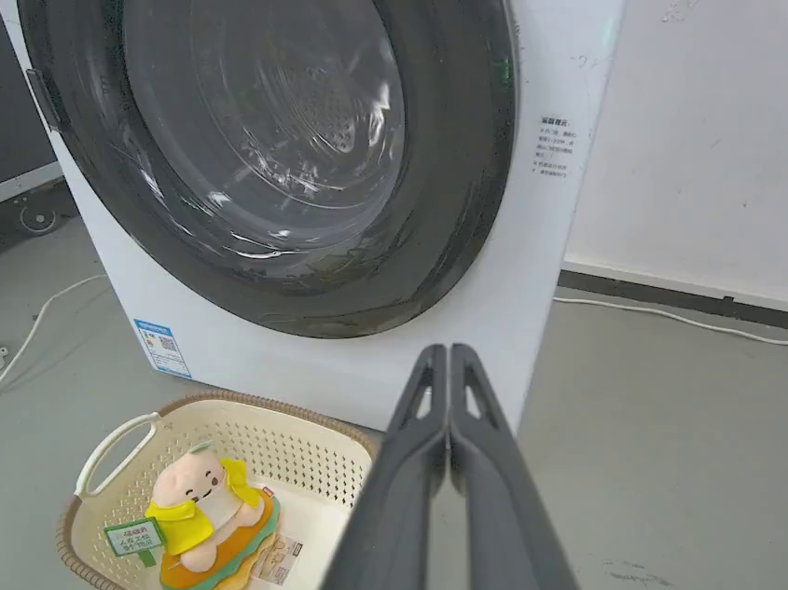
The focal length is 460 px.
Input: If this photo were placed immediately to the right of another photo, would the plush toy be closer to the join than to this photo's outer edge?
A: no
B: yes
Output: B
Input: Scanning the photo from its left edge to its right, does the centre come before or after the plush toy?
A: before
B: after
Output: B
